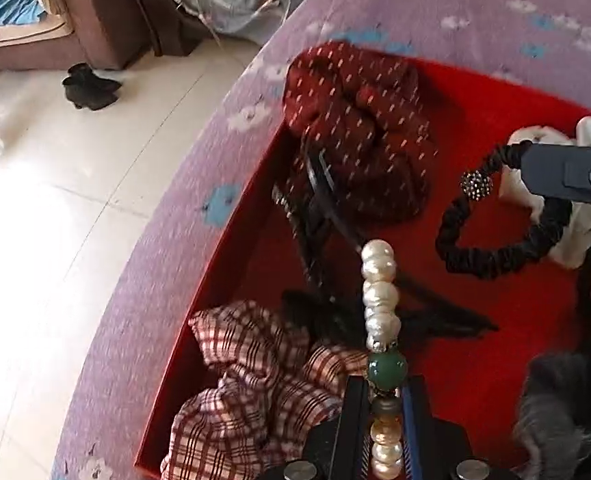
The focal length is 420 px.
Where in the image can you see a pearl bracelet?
(380, 295)

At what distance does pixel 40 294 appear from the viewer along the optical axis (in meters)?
1.19

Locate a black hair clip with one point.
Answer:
(322, 227)

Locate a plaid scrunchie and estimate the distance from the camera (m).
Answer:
[247,391], 0.138 m

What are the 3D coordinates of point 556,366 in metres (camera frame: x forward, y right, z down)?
(0.120, 0.089, 0.043)

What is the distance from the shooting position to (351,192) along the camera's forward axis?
19.1 cm

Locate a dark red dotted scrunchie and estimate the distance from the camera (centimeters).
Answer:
(363, 131), 18.7 centimeters

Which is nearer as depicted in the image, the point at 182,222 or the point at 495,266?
the point at 495,266

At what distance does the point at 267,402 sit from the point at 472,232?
0.13 m

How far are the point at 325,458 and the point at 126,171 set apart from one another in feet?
4.68

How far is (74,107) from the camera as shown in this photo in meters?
1.62

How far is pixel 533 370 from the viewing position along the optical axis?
123 millimetres

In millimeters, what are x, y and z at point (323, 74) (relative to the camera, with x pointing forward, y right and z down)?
(193, 11, -80)

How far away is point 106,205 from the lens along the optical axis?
1.30 meters

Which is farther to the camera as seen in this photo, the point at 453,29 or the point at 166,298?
the point at 453,29

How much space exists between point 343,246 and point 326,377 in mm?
69

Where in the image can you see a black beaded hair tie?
(500,258)

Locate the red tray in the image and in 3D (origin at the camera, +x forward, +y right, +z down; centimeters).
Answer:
[500,97], at (21.1, 11.3, -8.5)

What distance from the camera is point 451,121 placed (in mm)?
229

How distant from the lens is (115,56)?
1554 millimetres

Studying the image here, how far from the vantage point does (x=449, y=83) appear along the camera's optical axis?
219 mm

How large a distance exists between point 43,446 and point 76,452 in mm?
1114
